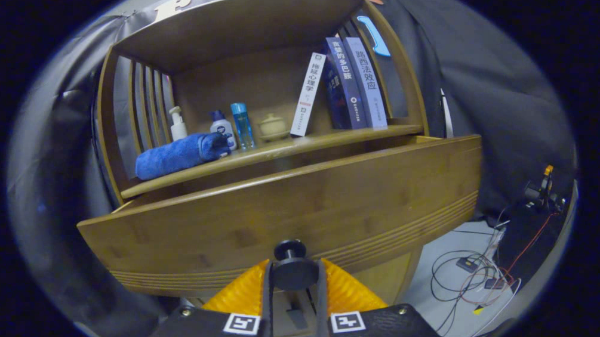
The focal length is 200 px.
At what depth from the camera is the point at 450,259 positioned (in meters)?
0.671

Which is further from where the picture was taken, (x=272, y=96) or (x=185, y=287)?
(x=272, y=96)

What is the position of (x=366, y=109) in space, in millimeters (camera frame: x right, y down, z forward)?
(137, -145, 377)

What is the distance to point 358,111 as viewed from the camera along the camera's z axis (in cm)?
39.1

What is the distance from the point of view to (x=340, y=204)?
148mm

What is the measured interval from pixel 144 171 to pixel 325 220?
0.339 meters

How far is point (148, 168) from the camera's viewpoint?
280 millimetres

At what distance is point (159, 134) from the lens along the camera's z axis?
0.402 m

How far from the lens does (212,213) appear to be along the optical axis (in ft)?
0.440

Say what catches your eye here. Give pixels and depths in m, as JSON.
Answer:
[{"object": "bench", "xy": [328, 139], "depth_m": 0.270}, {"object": "drawer knob", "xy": [293, 263], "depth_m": 0.118}, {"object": "rolled blue towel", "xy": [180, 154], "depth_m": 0.286}]

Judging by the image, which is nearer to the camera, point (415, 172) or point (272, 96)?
point (415, 172)

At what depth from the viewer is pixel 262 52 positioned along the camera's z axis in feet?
1.760

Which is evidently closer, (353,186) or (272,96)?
(353,186)

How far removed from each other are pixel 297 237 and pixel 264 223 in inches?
1.20

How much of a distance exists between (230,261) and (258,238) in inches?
1.50

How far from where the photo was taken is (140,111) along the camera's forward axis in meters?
0.332

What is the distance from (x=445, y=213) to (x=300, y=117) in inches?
14.40

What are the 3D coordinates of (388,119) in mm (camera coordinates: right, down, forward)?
(188, -124, 376)
